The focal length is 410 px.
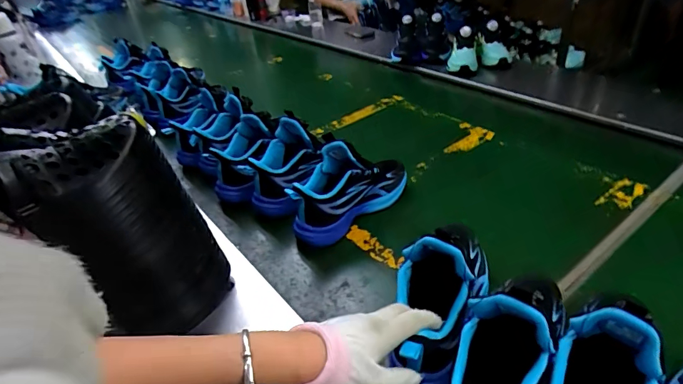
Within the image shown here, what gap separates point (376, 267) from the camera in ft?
2.07

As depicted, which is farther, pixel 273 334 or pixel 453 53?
pixel 453 53

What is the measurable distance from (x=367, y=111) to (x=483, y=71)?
0.37 metres

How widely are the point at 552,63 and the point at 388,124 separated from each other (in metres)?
0.99

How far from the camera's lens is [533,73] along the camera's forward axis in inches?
67.48

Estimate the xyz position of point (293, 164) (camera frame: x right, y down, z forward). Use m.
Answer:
(-0.085, -0.049, 0.730)

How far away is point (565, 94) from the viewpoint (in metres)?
1.67

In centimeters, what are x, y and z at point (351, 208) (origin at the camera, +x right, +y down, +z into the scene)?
(1.7, 2.8, 69.1)

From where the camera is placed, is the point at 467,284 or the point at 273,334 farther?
the point at 467,284

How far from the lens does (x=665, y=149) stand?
0.86 m

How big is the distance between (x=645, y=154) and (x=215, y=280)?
0.90 metres

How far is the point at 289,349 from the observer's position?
0.34m

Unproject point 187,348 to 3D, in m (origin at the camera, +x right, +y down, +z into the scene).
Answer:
(-0.120, 0.123, 0.324)

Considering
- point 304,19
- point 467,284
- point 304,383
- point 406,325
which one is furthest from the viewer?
point 304,19

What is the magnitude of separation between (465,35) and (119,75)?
1.18 metres

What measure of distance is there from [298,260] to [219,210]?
9.22 inches

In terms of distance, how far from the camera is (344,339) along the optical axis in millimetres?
359

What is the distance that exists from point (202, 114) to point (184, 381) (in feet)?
2.64

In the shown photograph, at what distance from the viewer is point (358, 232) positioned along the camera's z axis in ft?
2.28

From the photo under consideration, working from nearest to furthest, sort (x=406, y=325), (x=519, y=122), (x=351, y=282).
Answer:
(x=406, y=325) < (x=351, y=282) < (x=519, y=122)

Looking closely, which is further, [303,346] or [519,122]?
[519,122]

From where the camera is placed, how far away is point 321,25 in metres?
1.84

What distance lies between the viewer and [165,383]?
0.31 meters
